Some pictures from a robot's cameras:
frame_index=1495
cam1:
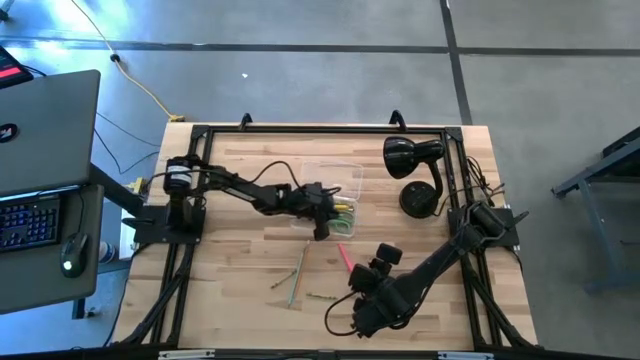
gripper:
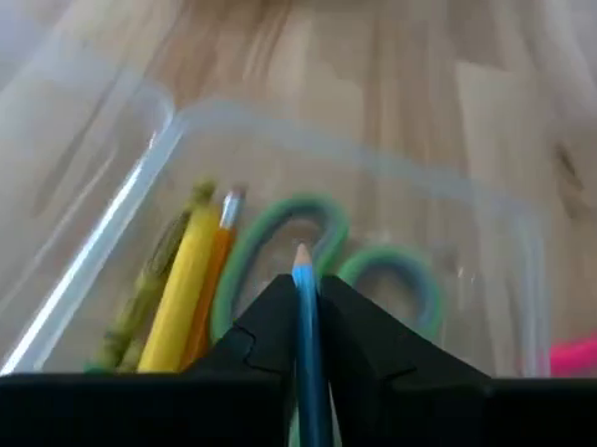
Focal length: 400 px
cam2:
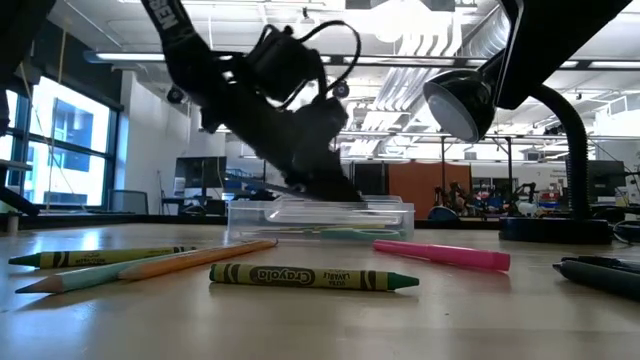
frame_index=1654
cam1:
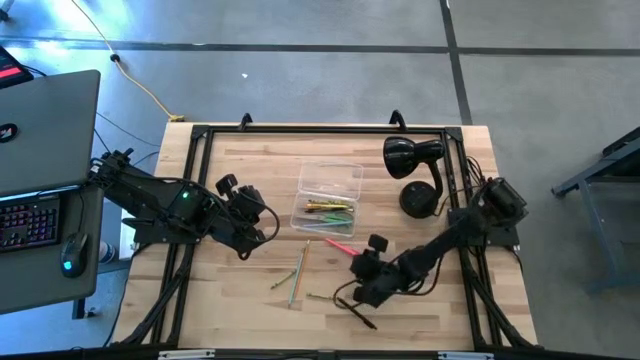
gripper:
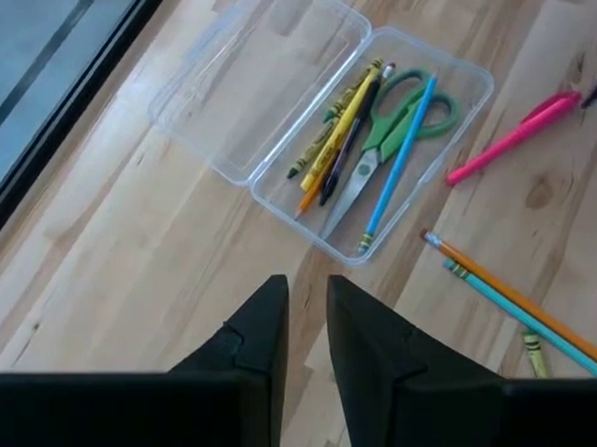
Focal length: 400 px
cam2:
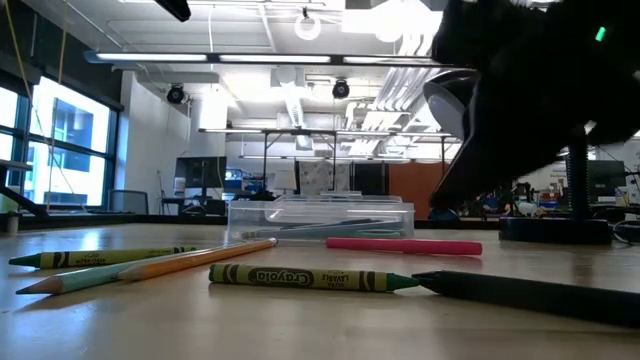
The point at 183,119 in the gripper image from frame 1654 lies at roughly 44 centimeters from the camera.
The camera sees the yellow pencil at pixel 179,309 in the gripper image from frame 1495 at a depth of 12 centimeters.
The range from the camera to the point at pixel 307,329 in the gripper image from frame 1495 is 9 centimeters.
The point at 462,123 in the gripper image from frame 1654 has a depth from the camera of 39 centimeters.
